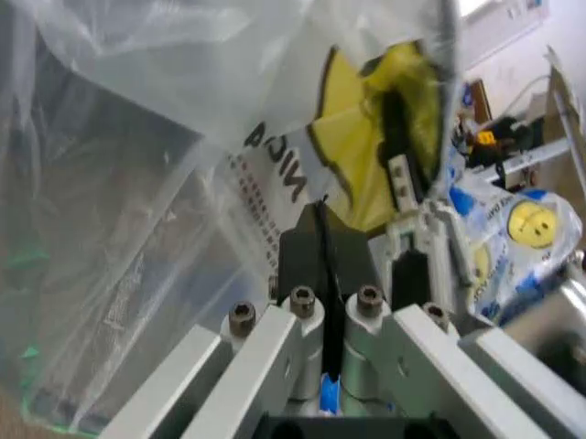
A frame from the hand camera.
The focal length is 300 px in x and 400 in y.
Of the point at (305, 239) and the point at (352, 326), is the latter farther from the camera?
No

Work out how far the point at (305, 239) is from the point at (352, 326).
4.0 centimetres

